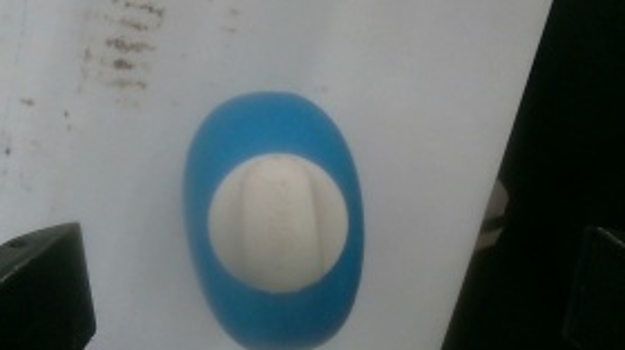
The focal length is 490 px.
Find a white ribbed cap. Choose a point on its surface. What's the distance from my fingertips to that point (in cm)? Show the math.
Where the fingertips would meet: at (320, 255), depth ≈ 11.4 cm
White ribbed cap: at (277, 224), depth ≈ 10.9 cm
Forward = object depth - fingertip depth = 10.9 - 11.4 = -0.5 cm
Right of the fingertips ≈ -1.0 cm
Down from the fingertips ≈ -0.7 cm
Total distance = √(forward² + right² + down²) = √((-0.5)² + (-1.0)² + (-0.7)²) = 1.3 cm
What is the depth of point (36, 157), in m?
0.288
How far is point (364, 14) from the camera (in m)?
0.287
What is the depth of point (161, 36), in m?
0.283
